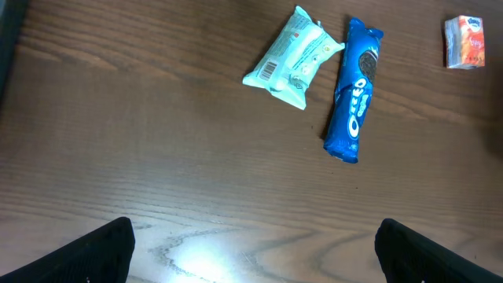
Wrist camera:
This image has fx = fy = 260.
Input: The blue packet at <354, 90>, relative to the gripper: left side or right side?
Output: right
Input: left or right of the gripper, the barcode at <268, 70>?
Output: right
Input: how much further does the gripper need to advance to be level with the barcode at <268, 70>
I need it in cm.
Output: approx. 24.6 centimetres
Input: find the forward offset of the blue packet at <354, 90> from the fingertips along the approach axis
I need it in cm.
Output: approx. 25.9 centimetres
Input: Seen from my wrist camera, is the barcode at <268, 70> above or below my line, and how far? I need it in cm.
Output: up: 1.4 centimetres
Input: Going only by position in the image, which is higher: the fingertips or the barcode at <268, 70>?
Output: the barcode at <268, 70>
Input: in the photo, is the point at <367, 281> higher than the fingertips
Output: no
